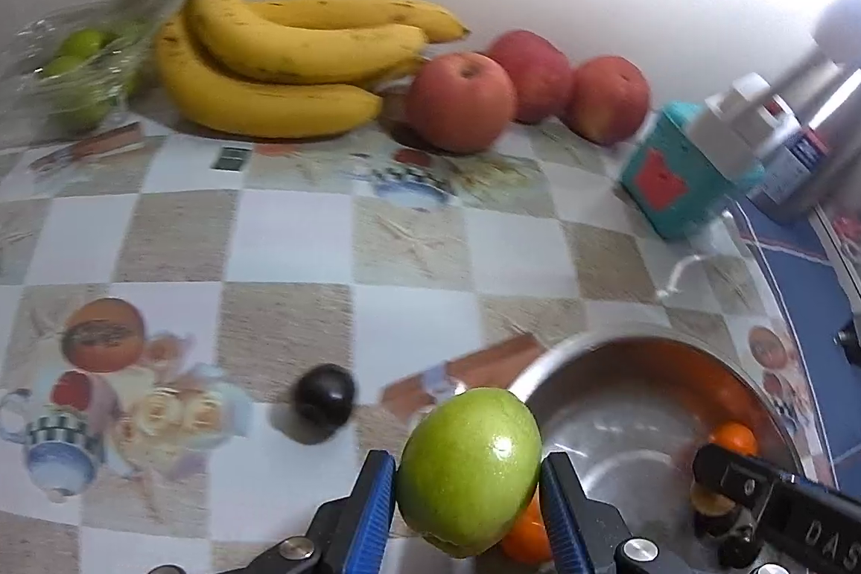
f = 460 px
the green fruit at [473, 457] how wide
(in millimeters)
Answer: 36 mm
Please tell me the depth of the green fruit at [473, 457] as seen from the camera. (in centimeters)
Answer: 11.1 cm
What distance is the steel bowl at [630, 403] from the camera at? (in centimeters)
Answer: 24.6 cm
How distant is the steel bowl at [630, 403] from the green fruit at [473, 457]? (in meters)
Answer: 0.164 m
